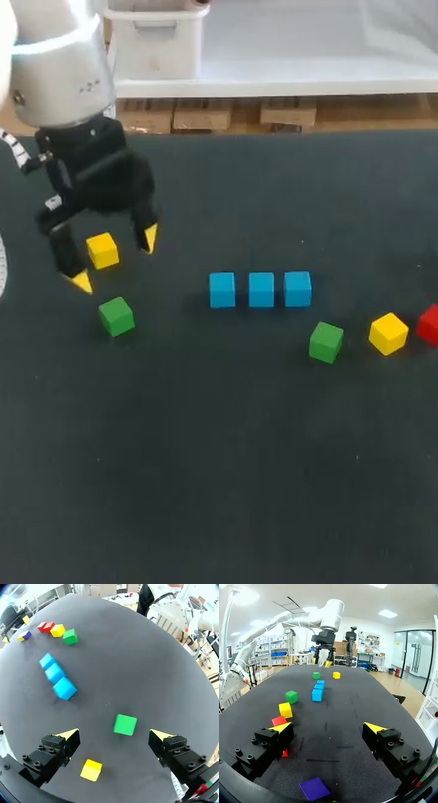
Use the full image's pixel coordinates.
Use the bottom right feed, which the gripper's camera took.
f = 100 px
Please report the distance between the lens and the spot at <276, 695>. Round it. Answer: about 0.3m
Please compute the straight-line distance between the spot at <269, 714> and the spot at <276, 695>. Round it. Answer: about 0.1m
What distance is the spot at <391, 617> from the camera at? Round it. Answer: about 2.4m
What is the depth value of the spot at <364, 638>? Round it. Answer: about 3.9m
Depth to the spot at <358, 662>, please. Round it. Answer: about 4.1m
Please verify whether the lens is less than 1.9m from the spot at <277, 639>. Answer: no
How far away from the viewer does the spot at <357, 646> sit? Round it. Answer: about 4.1m
